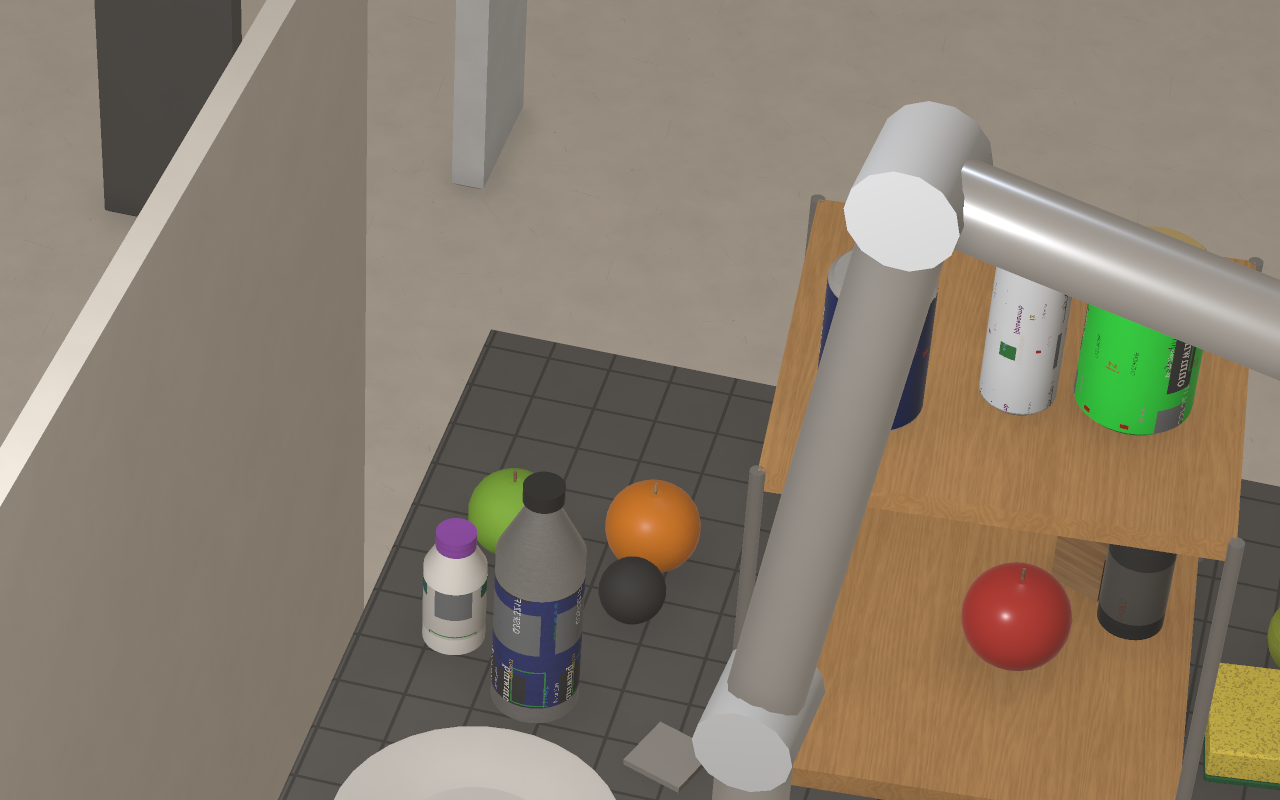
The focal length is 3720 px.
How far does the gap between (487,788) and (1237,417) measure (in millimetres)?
588

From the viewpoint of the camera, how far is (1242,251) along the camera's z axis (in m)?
4.38

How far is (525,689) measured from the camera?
2.68m

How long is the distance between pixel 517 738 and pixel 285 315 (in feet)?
1.29

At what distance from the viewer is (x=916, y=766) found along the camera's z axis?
2.66 meters

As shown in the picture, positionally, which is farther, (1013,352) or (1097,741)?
(1097,741)

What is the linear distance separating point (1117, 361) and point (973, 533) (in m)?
0.39

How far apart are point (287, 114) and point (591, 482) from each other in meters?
0.40

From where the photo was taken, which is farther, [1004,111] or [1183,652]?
[1004,111]

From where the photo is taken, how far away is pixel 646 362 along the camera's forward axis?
3.02 metres

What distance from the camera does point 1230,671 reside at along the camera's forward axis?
272.9 centimetres

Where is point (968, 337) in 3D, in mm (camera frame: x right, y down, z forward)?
(230, -44, 2601)

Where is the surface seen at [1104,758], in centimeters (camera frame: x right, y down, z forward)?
(33.4, 25.8, 267.5)

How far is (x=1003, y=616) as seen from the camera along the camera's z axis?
8.832 ft

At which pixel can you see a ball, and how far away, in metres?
(632, 590), 2.748 metres

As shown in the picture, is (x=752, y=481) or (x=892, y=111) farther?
(x=892, y=111)

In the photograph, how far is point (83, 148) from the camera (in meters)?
4.41

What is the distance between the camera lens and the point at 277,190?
2728mm

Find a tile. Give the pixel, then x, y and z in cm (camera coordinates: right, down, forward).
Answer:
(665, 757), at (1.8, 25.7, 267.0)
